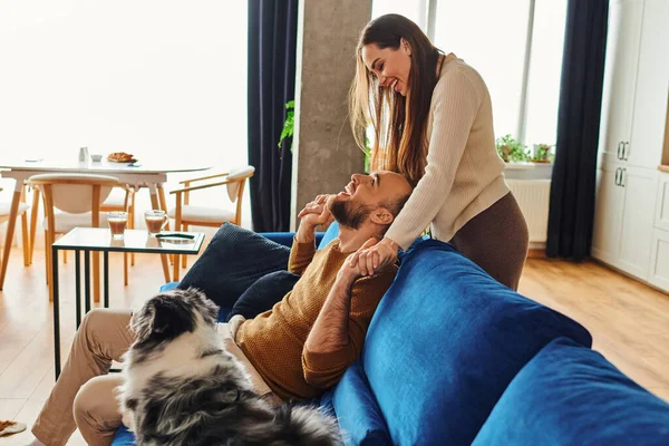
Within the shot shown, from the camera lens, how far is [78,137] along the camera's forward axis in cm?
593

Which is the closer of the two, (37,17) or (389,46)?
(389,46)

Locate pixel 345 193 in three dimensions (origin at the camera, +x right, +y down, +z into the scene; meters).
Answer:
(0.03, -0.09, 2.25)

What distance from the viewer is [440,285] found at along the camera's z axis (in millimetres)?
1704

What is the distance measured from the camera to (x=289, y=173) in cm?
600

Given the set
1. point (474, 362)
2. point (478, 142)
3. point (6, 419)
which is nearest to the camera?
point (474, 362)

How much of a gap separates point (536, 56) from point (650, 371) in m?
3.50

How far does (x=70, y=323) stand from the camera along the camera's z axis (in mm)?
3998

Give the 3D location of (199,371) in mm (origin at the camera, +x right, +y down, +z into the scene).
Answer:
(-311, 342, 1681)

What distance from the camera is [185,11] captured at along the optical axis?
5.86 meters

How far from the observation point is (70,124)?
591 cm

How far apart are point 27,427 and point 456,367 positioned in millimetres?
1938

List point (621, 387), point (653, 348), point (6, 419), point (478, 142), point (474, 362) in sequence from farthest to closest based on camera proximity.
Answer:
point (653, 348) > point (6, 419) > point (478, 142) > point (474, 362) > point (621, 387)

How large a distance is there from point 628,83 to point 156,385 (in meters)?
5.10

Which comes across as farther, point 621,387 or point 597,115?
point 597,115

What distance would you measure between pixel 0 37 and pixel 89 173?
73.9 inches

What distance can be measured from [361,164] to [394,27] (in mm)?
2307

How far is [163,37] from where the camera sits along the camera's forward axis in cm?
588

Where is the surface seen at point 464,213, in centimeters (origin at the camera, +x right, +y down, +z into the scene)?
(39, -3, 218)

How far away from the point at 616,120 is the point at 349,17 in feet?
9.15

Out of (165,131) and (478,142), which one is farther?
(165,131)

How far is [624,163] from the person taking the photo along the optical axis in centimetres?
578

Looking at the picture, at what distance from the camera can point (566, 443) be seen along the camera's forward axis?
1016 millimetres
